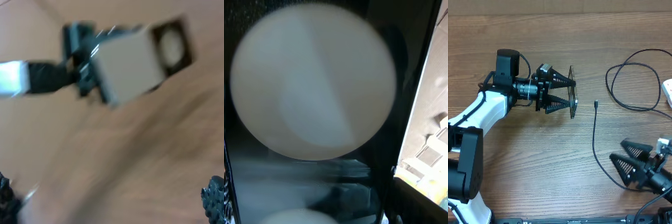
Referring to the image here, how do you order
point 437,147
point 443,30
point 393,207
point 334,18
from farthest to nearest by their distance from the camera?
point 437,147 → point 443,30 → point 393,207 → point 334,18

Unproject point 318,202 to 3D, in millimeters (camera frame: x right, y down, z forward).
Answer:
(-8, 39, 89)

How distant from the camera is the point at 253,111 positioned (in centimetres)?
7.0

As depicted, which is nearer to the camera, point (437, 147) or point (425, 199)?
point (425, 199)

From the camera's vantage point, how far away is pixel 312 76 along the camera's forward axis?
0.220ft

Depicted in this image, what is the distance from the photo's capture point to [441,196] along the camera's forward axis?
1132 mm

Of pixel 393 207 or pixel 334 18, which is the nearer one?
pixel 334 18

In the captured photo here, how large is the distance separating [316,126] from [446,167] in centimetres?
114.6

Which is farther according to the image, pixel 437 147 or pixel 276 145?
pixel 437 147

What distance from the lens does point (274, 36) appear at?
0.200 ft

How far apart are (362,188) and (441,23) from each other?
0.868 m

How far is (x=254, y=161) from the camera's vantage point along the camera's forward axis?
0.078 meters

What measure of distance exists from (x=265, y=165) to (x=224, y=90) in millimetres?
34

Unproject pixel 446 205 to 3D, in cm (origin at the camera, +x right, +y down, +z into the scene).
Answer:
(58.2, 50.1, 115.8)

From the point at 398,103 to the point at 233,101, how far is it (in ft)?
0.186

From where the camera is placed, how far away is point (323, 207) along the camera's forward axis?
0.091 meters

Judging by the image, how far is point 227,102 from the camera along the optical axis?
0.067 m

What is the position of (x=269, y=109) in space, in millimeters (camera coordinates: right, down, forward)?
(-23, -1, 70)

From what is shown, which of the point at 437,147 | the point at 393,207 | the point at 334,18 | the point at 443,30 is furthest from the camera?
the point at 437,147

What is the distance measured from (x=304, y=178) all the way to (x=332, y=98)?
3.6 centimetres

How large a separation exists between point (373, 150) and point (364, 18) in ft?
0.153

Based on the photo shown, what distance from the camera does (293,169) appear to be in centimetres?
8.1

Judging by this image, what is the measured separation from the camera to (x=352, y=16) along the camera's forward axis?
0.061m
